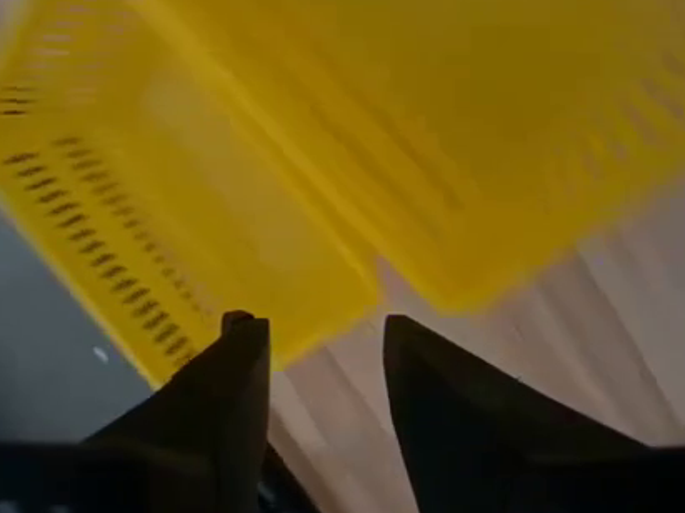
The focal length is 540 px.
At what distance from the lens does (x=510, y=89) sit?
17.7cm

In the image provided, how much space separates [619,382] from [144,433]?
7.66 inches

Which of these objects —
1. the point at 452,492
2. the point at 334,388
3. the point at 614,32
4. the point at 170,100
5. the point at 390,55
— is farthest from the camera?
the point at 334,388

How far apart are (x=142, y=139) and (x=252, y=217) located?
2.42 inches

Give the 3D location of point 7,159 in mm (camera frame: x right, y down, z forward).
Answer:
(-140, -41, 210)

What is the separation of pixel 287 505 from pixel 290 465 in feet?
0.063

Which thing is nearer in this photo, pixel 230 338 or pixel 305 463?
pixel 230 338

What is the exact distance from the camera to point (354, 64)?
18.7cm

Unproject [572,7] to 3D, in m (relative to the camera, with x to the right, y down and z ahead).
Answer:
(0.067, -0.073, 0.163)

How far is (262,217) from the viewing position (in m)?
0.227

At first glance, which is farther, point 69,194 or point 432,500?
point 69,194

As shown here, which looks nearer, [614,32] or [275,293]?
[614,32]

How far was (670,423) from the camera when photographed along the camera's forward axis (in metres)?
0.207

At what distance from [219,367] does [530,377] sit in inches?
6.68

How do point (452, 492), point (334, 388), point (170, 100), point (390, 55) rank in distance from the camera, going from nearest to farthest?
point (452, 492)
point (390, 55)
point (170, 100)
point (334, 388)

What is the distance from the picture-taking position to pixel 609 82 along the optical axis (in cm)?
16.8

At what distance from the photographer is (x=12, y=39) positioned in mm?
177

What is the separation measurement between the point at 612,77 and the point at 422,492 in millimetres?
137

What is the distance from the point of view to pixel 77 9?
180 mm

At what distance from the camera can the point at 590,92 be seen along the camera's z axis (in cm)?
17.0

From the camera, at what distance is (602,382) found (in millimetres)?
209

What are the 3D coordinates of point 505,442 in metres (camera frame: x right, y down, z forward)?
(0.018, 0.021, 0.064)

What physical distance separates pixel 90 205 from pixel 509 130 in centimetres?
17.2
